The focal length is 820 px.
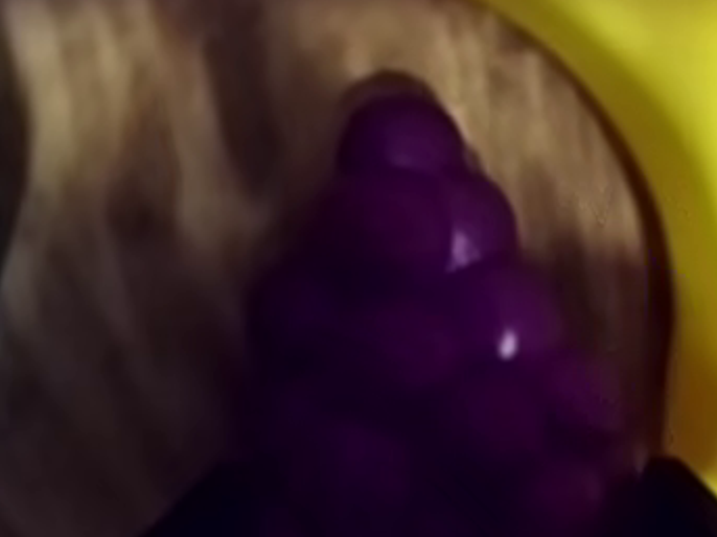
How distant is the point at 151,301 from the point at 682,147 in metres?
0.09

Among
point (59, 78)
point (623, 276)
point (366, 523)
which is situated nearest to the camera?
point (366, 523)

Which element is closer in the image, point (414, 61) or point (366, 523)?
point (366, 523)

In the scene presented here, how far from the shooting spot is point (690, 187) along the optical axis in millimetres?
121

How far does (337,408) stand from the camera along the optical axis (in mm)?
108

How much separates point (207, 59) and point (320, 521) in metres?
0.07

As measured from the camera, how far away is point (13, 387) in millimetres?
131

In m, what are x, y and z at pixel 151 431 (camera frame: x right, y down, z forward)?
(-0.037, 0.028, 0.137)

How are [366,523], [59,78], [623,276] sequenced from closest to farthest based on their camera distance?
[366,523], [59,78], [623,276]

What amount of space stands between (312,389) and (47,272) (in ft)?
0.17

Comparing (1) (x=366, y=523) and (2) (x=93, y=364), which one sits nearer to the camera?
(1) (x=366, y=523)

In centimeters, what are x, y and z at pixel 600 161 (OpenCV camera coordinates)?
(4.4, -2.0, 14.4)

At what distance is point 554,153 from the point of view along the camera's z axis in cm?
14.3

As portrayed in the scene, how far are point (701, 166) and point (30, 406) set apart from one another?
4.63 inches

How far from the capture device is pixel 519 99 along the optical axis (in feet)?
0.46

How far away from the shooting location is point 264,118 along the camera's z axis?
0.434ft

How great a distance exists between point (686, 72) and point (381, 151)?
0.153 feet

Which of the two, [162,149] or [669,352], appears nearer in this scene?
[162,149]

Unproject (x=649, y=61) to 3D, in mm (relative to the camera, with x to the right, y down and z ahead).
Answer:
(42, -31, 111)

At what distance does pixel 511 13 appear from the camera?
0.397ft

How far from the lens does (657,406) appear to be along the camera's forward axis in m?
0.15

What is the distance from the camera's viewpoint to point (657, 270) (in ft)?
0.49
